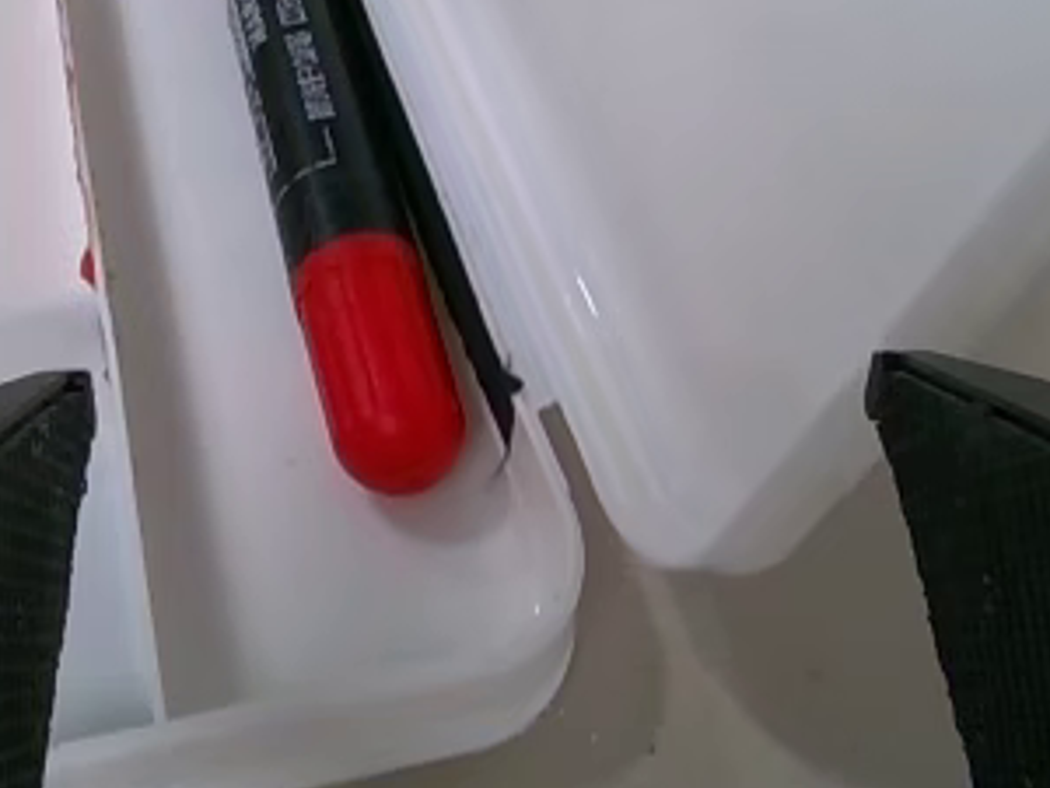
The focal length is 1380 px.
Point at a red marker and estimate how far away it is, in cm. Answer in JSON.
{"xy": [351, 257], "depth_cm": 17.0}
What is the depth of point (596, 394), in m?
0.150
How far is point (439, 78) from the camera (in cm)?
18.9
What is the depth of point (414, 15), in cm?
19.8
